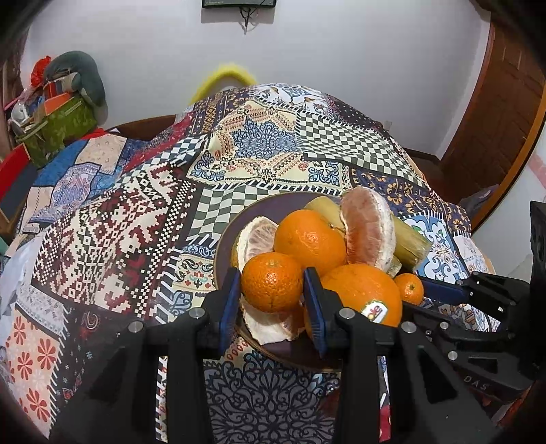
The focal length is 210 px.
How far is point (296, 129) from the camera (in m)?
0.402
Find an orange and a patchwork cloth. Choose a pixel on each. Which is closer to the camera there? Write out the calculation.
Orange: at (272, 278), depth ≈ 10.5 cm
Patchwork cloth: at (135, 252), depth ≈ 16.3 cm
Compare the depths: 10.5 < 16.3
Closer: orange
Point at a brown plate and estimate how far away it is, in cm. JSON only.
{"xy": [300, 353], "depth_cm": 12.4}
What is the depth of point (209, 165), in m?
0.298
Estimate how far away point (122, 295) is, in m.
0.134
